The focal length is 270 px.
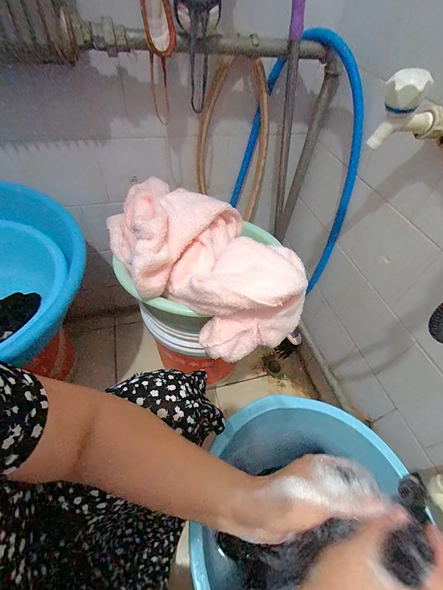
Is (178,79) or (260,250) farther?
(178,79)

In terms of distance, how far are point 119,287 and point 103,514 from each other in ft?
2.13

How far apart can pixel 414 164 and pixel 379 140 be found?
129mm

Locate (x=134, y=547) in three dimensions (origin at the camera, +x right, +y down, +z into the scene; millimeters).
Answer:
(-150, 436, 473)

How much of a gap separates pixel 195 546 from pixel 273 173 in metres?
0.76

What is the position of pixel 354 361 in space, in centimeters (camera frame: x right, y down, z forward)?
(32.8, 16.4, 68.0)

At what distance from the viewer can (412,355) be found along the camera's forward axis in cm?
50.7

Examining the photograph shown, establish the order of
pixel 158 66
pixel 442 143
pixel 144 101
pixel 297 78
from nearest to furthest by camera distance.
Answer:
1. pixel 442 143
2. pixel 158 66
3. pixel 297 78
4. pixel 144 101

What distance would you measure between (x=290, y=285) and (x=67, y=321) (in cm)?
75.8

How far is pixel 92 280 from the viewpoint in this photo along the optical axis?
821 millimetres

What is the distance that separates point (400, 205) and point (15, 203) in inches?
29.39

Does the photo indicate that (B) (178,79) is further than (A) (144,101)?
No

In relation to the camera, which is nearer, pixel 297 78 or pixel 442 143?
pixel 442 143

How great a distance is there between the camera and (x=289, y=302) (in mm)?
447

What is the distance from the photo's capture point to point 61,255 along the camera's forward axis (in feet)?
2.26

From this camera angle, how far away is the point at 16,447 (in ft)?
0.73

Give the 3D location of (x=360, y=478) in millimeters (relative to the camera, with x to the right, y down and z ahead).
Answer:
(141, 187, 279)

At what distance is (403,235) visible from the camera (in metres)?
0.49

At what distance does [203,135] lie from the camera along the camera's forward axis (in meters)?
0.61

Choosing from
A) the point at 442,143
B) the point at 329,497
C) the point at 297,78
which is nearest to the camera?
the point at 329,497

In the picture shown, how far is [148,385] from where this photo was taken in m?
0.38

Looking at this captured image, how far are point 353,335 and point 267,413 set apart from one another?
32.2cm

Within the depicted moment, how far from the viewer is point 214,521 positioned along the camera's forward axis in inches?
10.47
